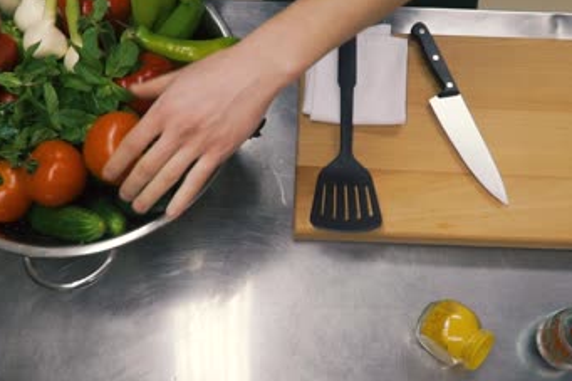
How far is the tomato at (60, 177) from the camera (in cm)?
60.6
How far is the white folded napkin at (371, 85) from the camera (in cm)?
79.9
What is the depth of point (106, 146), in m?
0.591
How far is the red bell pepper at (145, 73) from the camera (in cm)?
65.3
